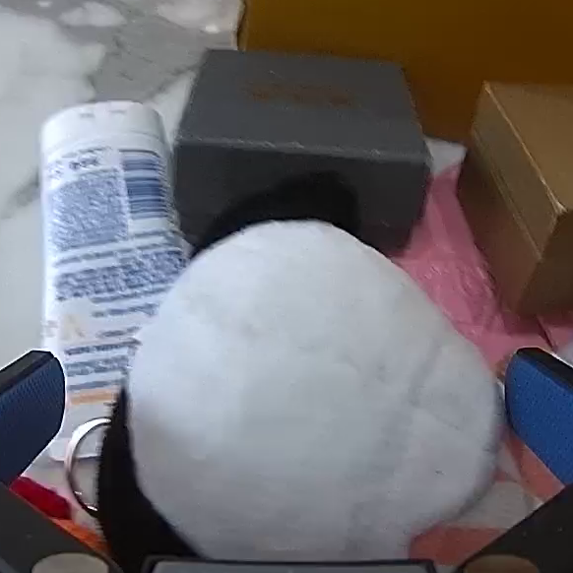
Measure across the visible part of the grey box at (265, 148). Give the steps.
Physical span ≈ 7.1 cm
Endpoints: (176, 144), (427, 156)
Span in the image = √((427 - 176)² + (156 - 144)²) = 251 px
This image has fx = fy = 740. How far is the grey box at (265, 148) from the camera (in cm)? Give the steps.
Depth = focal length × physical span / span in the image = 740 × 7.1 / 251 = 20.9 cm
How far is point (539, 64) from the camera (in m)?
0.251
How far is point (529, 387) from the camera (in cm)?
12.7
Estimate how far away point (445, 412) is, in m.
0.140
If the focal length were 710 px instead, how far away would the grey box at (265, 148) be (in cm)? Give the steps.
Depth = focal length × physical span / span in the image = 710 × 7.1 / 251 = 20.1 cm
